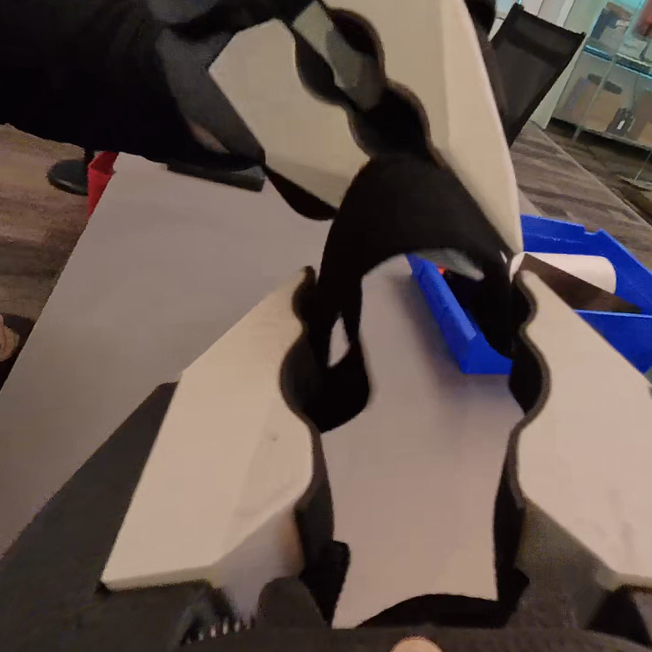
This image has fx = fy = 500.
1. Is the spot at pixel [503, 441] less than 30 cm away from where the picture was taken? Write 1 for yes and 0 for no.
0
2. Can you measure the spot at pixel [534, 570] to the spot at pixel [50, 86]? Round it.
35 cm.
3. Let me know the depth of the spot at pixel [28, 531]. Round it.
7 cm.
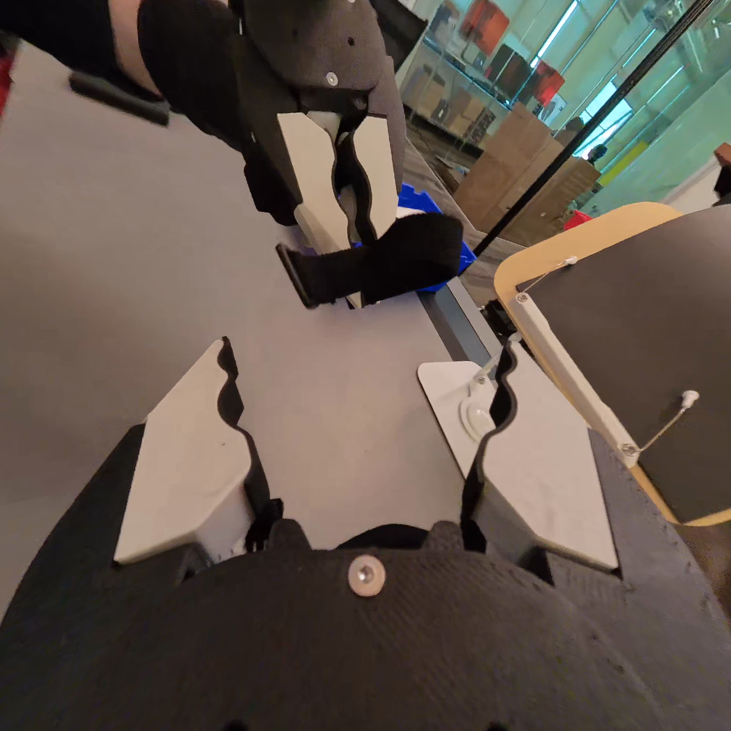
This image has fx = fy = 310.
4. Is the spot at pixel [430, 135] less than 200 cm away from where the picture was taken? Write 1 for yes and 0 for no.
0
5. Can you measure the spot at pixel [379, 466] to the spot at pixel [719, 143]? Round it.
484 cm.
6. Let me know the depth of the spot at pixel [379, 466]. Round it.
36 cm.
